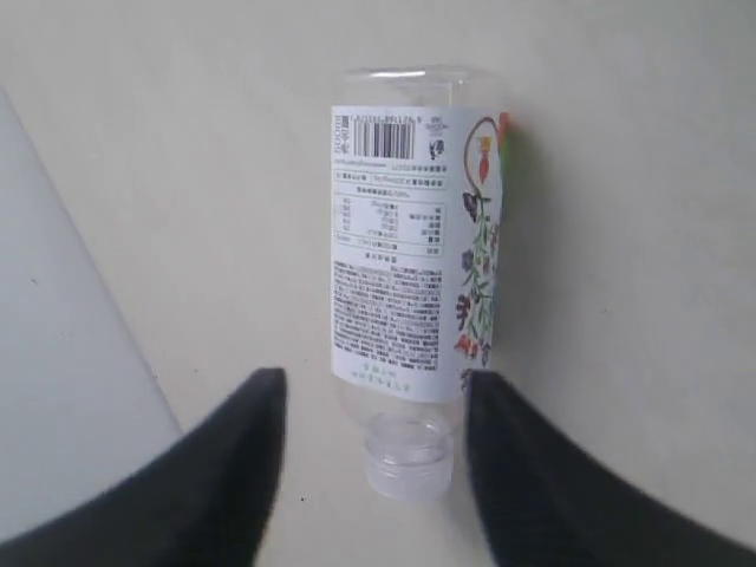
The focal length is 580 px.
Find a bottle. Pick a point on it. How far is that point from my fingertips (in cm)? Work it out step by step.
Where the fingertips would meet: pixel (383, 412), depth ≈ 12.0 cm
Bottle: pixel (412, 261), depth ≈ 21.1 cm
Ahead = object depth - fingertip depth = 21.1 - 12.0 = 9.1 cm
Right of the fingertips ≈ 1.2 cm
Down from the fingertips ≈ -3.0 cm
Total distance = sqrt(ahead^2 + right^2 + down^2) = sqrt(9.1^2 + 1.2^2 + (-3.0)^2) = 9.7 cm
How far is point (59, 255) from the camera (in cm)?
40.9
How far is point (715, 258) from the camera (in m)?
0.215
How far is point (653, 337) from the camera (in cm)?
23.1
